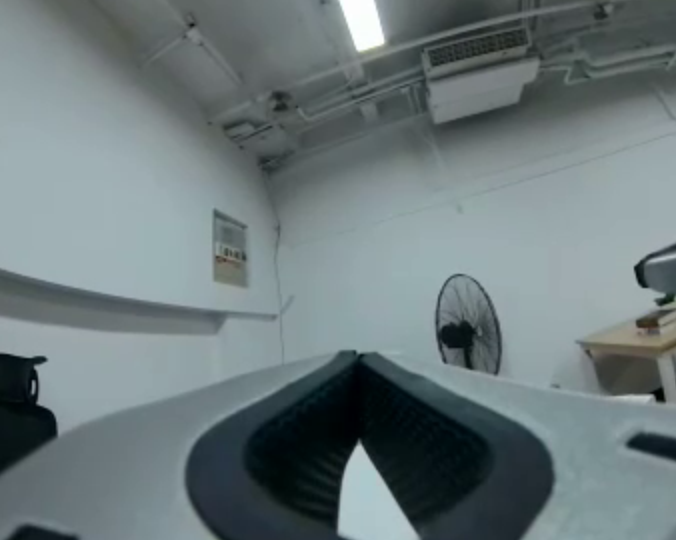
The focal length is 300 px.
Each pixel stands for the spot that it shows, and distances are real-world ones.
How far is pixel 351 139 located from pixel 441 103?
3.359 feet

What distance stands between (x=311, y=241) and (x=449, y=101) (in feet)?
6.247

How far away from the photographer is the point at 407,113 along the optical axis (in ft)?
9.233

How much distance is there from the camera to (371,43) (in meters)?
1.590

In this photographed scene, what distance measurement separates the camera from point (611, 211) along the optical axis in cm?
212.9

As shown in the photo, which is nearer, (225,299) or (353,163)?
(225,299)

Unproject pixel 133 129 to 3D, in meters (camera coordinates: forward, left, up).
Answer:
(1.552, 1.300, 0.817)

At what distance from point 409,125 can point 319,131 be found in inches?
40.01

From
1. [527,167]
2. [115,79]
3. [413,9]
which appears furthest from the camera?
[527,167]

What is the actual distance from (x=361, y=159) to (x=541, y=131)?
1.918 m

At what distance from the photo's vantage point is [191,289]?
195.9cm

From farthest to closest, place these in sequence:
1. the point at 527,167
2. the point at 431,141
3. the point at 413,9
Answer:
the point at 431,141 > the point at 527,167 > the point at 413,9

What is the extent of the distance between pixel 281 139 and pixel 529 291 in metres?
2.746

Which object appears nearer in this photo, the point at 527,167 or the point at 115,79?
the point at 115,79

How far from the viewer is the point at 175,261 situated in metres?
1.849

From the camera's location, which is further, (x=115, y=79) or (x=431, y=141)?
(x=431, y=141)

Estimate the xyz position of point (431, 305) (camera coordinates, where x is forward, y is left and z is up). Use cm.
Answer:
(258.7, -80.5, -32.2)

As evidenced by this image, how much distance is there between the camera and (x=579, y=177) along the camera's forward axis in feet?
7.419

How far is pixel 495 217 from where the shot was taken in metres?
2.499

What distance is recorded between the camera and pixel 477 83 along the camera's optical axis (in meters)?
2.094

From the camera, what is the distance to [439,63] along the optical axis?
75.72 inches

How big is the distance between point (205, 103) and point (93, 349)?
202.8 cm

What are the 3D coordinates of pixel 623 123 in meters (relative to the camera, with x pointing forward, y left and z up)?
(2.118, -2.997, 1.402)
